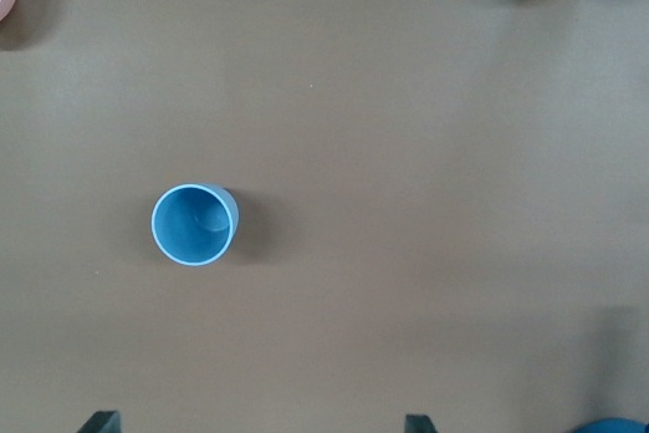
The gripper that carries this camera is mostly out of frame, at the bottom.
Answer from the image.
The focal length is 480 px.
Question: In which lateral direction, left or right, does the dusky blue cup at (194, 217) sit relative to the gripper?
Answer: Left

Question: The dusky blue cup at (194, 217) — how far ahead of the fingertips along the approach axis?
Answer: 0.399 m

